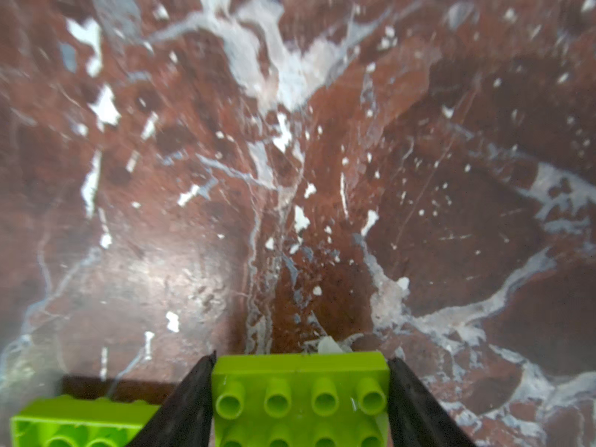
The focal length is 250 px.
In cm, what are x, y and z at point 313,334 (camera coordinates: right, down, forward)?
(0.6, 4.5, 10.9)

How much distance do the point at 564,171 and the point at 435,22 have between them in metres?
0.08

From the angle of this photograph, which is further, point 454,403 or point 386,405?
point 454,403

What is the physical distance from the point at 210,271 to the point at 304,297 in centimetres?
4.1

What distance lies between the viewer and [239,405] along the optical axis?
78 mm

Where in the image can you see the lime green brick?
(300,395)

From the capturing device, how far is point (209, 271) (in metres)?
0.10

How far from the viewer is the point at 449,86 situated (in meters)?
0.10

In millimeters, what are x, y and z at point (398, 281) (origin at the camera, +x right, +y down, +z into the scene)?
(42, 23, 107)

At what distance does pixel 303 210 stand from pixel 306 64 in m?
0.05

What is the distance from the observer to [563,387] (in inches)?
4.62

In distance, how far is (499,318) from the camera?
0.365 feet

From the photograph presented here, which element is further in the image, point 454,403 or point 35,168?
point 454,403

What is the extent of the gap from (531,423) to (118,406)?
0.615 ft

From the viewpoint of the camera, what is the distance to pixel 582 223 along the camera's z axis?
0.349 ft

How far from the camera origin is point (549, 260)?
108 mm

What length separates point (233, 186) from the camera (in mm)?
99
